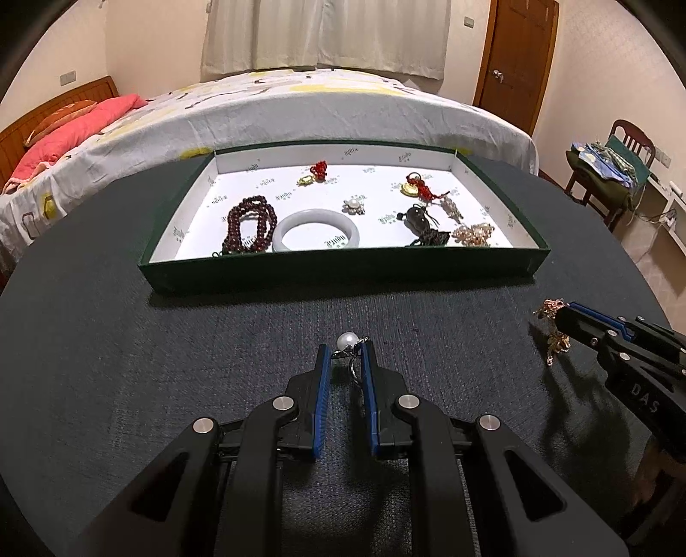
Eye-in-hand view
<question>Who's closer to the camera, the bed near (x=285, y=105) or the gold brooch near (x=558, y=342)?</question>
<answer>It's the gold brooch.</answer>
